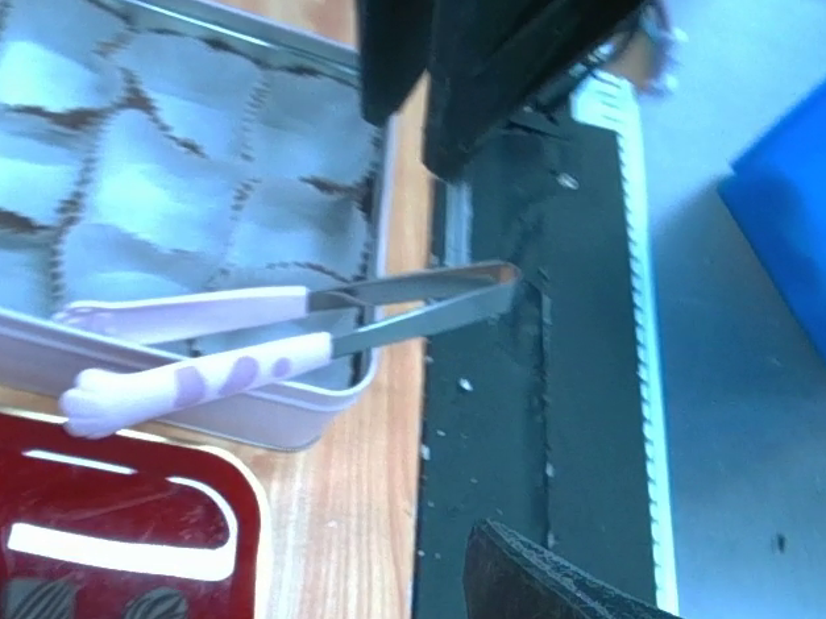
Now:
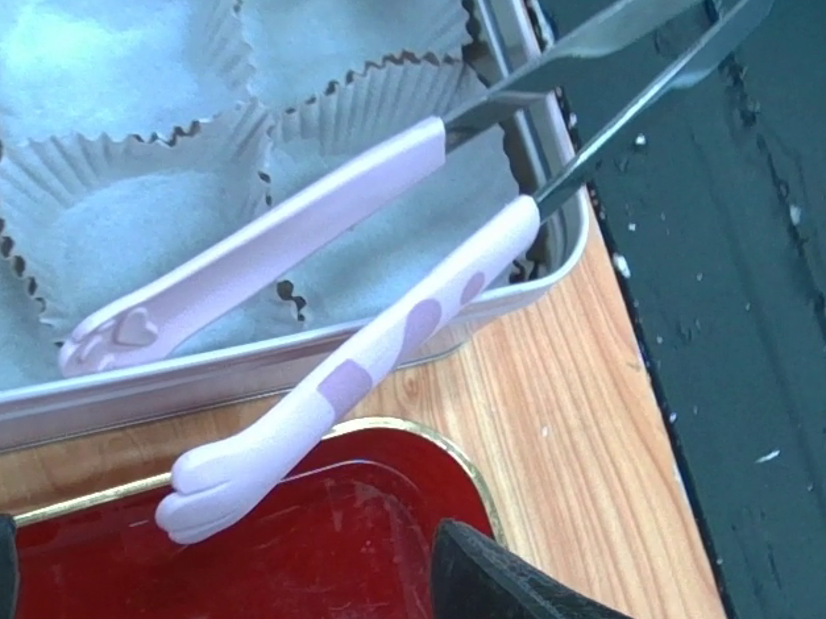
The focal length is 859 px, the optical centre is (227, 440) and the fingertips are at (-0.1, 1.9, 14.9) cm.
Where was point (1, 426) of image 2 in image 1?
[7, 342]
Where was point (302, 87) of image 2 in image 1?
[258, 264]
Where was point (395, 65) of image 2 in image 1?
[312, 270]
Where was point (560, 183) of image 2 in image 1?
[351, 334]
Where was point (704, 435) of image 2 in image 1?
[437, 573]
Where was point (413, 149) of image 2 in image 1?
[285, 297]
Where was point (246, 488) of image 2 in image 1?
[117, 405]
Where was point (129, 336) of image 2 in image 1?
[96, 328]
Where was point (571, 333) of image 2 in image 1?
[374, 476]
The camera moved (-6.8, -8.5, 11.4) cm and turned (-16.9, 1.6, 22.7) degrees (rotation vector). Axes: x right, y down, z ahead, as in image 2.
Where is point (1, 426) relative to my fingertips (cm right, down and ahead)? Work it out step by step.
In image 1: (7, 342)
Lens distortion: small
Corrected for the turn = (7, 342) rotated by (16.9, -1.6, -22.7) degrees = (-108, 182)
Parallax in y = 182 − 426 = -244 px
Pixels from centre = 182 − 440 = -258 px
Depth = (focal length × move down − pixels from centre × move ahead) ÷ parallax = (859 × (-8.5) − (-258) × 11.4) ÷ (-244) = (-7301.5 − (-2941.2)) ÷ (-244) = -4360.3 ÷ (-244) = 17.9 cm
Right of the camera = (x − centre x) × depth ÷ focal length = (1 − 227) × 17.9 ÷ 859 = -4.7 cm
Down from the camera = (y − centre y) × depth ÷ focal length = (426 − 440) × 17.9 ÷ 859 = -0.3 cm
Offset = (right, down, depth) − fingertips = (-4.7, -0.3, 17.9) − (-0.1, 1.9, 14.9) = (-4.6, -2.2, 3.0) cm
Would the fingertips close on that exact spot? no
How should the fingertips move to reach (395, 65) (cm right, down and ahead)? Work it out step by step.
In image 1: (312, 270)
Lens distortion: small
Corrected for the turn = (312, 270) rotated by (16.9, -1.6, -22.7) degrees = (163, -29)
Parallax in x = 163 − 395 = -232 px
Pixels from centre = 163 − 227 = -64 px
Depth = (focal length × move right − pixels from centre × move ahead) ÷ parallax = (859 × (-6.8) − (-64) × 11.4) ÷ (-232) = (-5841.2 − (-729.6)) ÷ (-232) = -5111.6 ÷ (-232) = 22.0 cm
Right of the camera = (x − centre x) × depth ÷ focal length = (395 − 227) × 22.0 ÷ 859 = 4.3 cm
Down from the camera = (y − centre y) × depth ÷ focal length = (65 − 440) × 22.0 ÷ 859 = -9.6 cm
Offset = (right, down, depth) − fingertips = (4.3, -9.6, 22.0) − (-0.1, 1.9, 14.9) = (4.4, -11.5, 7.1) cm
Would the fingertips close on that exact spot? no
